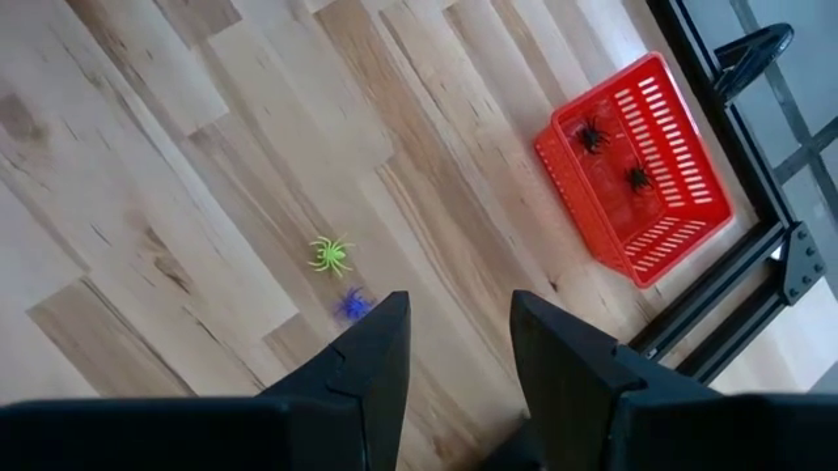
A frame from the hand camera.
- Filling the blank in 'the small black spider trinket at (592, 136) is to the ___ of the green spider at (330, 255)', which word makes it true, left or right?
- right
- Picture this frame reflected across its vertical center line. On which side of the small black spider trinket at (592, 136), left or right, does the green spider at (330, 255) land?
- right
